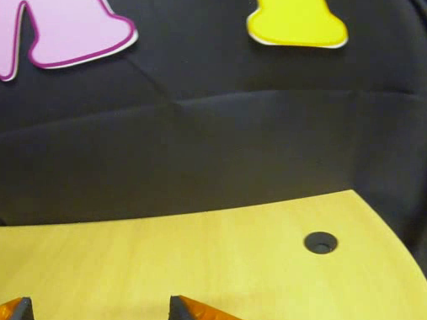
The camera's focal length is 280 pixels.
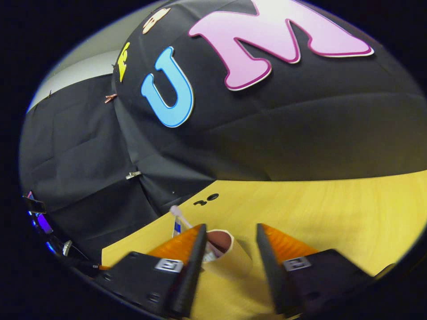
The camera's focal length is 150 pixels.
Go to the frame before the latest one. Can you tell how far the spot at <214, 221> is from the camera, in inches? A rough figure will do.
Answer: 18 inches.
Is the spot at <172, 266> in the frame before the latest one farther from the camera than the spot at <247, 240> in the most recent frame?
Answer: Yes.
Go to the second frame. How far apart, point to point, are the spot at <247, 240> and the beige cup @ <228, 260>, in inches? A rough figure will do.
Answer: 5 inches.
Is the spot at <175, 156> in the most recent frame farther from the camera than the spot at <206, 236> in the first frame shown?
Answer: Yes.
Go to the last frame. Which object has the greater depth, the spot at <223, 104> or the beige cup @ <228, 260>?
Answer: The spot at <223, 104>.
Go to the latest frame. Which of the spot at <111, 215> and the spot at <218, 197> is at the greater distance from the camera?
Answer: The spot at <111, 215>.
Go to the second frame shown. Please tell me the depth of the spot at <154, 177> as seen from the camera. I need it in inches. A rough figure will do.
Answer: 35 inches.
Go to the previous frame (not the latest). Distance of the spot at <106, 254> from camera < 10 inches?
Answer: No.
